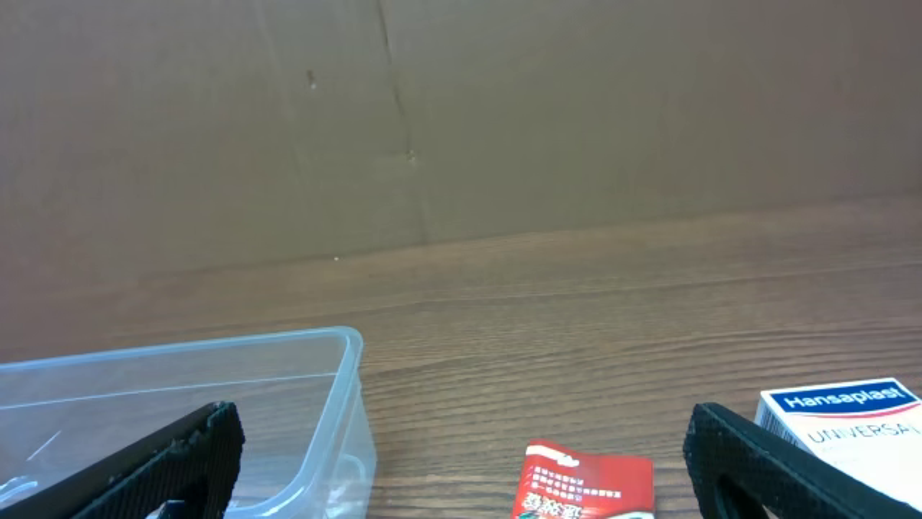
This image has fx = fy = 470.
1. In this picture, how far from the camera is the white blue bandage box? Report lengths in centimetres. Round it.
24
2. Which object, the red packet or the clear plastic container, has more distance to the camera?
clear plastic container
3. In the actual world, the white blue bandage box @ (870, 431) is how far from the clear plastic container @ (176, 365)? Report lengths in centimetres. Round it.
42
